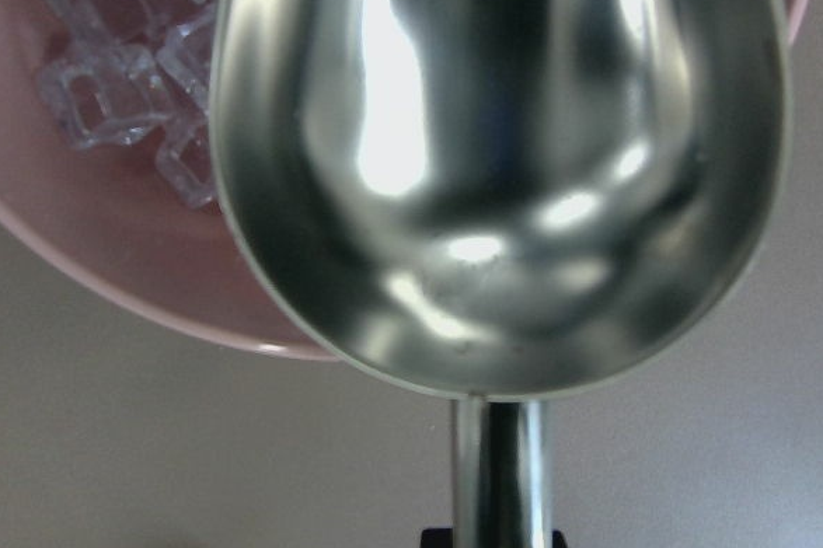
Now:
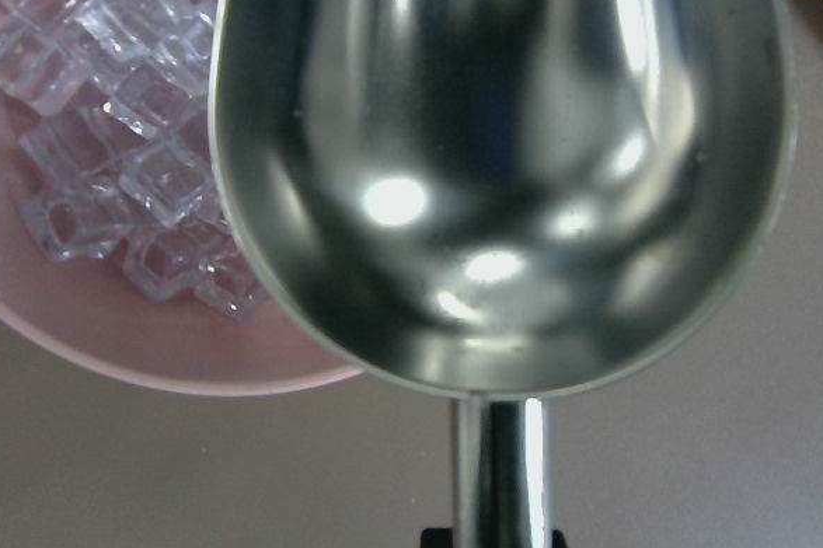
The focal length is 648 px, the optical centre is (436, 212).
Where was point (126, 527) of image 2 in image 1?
[131, 401]
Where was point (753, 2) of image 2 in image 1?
moved
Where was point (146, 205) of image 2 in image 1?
[187, 90]
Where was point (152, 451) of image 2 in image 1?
[163, 333]
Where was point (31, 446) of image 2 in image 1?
[33, 309]
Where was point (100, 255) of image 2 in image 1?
[128, 141]
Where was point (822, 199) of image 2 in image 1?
out of view
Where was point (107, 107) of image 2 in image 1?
out of view
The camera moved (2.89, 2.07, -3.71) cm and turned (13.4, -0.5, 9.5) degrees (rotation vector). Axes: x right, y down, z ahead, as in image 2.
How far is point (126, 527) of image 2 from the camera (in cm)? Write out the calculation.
Same point in image 1: (131, 401)
Lens distortion: small
With the camera's turn undone = (131, 401) rotated by (-13.4, 0.5, -9.5) degrees = (156, 635)
Disparity in y = 635 - 527 = 108 px
Pixels from centre = 635 - 212 = 423 px
Depth = (focal length * move down - pixels from centre * move ahead) / disparity = (648 * 2.07 - 423 * (-3.71)) / 108 = (1341.36 - (-1569.33)) / 108 = 2910.69 / 108 = 27.0 cm
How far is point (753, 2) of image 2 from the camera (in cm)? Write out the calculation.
Same point in image 1: it moved, so can't triangulate
Estimated depth ≈ 13.2 cm
